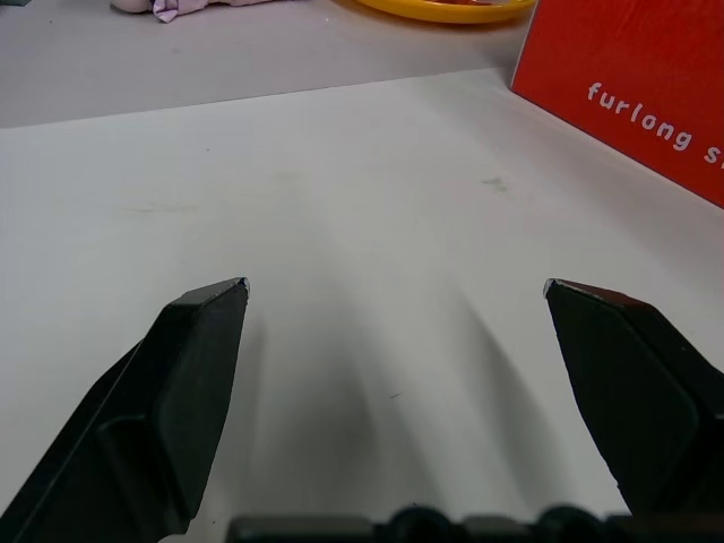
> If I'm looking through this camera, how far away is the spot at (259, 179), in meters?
0.188 meters
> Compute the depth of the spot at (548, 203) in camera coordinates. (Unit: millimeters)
196 millimeters
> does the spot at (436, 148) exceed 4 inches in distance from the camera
yes
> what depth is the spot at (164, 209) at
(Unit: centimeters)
17.0 centimeters
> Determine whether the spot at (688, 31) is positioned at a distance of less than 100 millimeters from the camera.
no
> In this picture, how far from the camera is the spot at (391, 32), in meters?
0.320 meters
